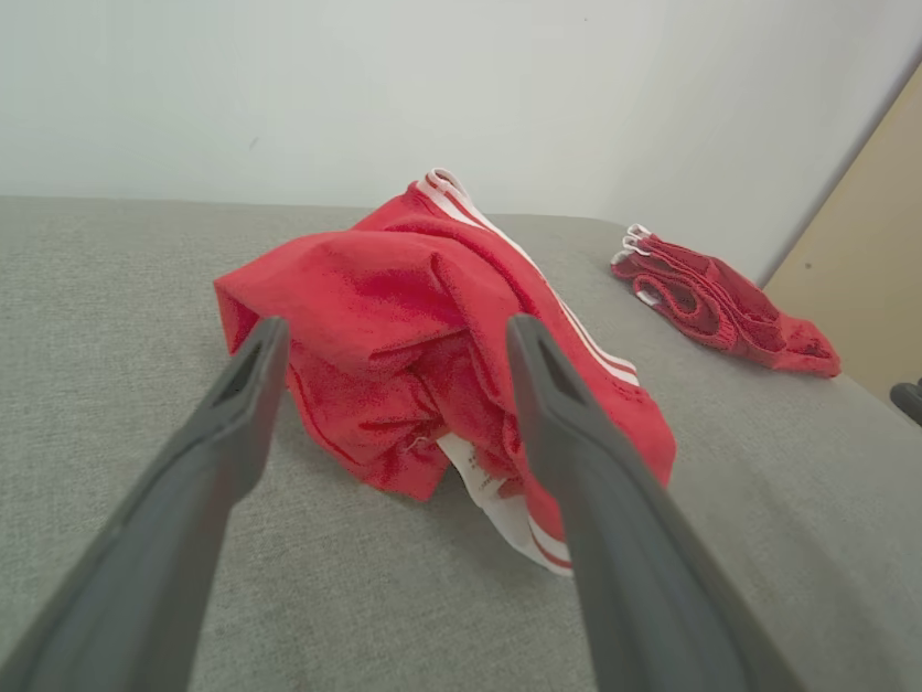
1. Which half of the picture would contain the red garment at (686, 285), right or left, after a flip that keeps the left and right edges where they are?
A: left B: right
B: right
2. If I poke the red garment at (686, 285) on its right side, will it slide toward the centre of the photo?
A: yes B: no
A: yes
